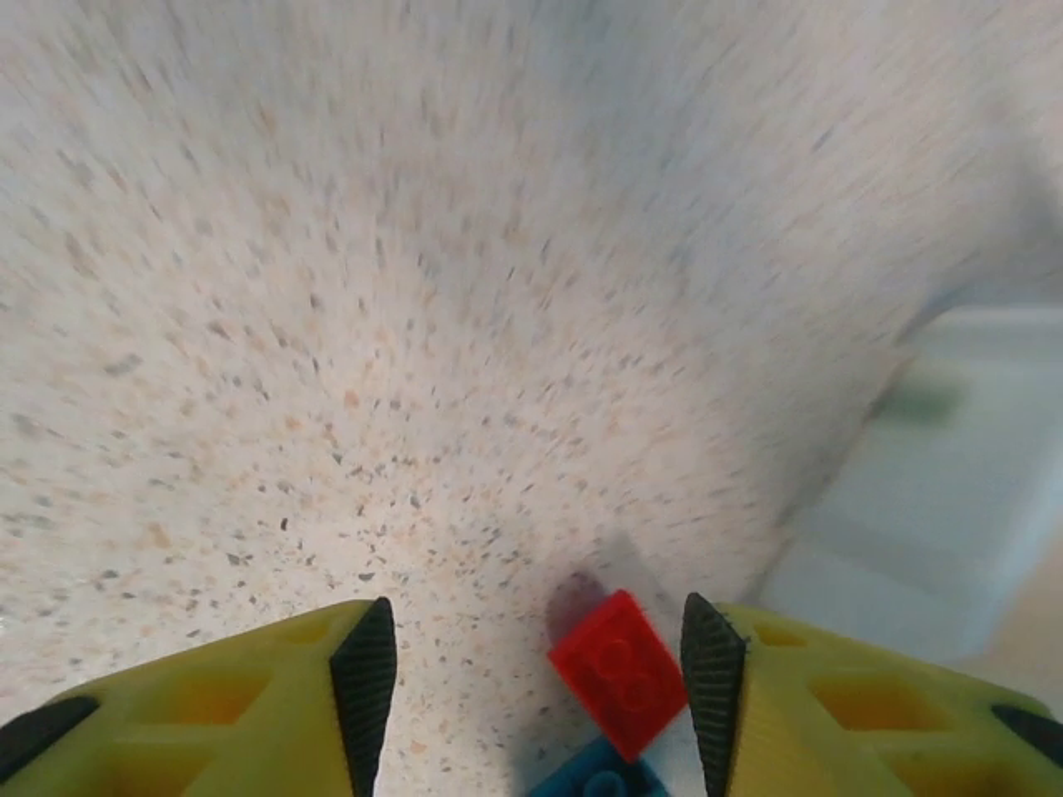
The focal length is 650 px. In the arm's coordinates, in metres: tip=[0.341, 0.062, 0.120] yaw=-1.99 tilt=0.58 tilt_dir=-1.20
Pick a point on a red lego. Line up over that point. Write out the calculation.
Red lego: at (615, 663)
Going straight down, the gripper lands at: (391, 489)
Error right in the picture ~ 0.063 m
Error up in the picture ~ -0.056 m
Picture right, in the arm's axes = (cos(yaw), sin(yaw)) = (cos(-1.99), sin(-1.99)) = (-0.407, -0.913)
Picture up, in the arm's axes = (-sin(yaw), cos(yaw)) = (0.913, -0.407)
Move = error right * picture right + error up * picture up = 0.063 * (-0.407, -0.913) + (-0.056) * (0.913, -0.407) = (-0.077, -0.035) m
Target = tip + move = (0.341, 0.062) + (-0.077, -0.035) = (0.264, 0.027) m
Length of the move = sqrt((-0.077)**2 + (-0.035)**2) = 0.085 m
Lined up before moving (within 0.02 m)? 0.085 >= 0.02, so no
